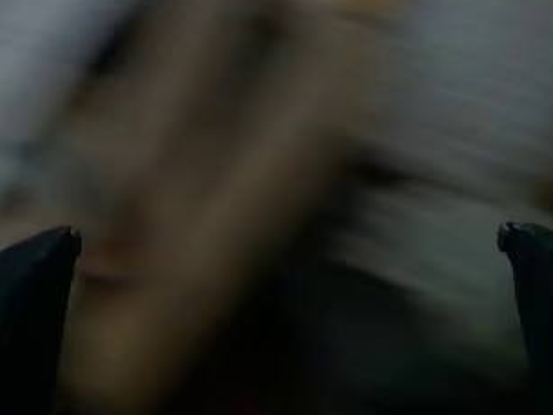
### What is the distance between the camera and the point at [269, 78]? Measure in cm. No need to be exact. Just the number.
26

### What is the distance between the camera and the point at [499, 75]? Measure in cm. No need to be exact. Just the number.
23

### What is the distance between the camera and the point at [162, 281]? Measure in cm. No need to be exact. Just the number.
22

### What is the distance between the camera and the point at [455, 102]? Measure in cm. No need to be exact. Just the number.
23

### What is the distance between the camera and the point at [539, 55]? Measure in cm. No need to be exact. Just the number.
23

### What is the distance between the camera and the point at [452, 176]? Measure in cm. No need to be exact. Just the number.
22

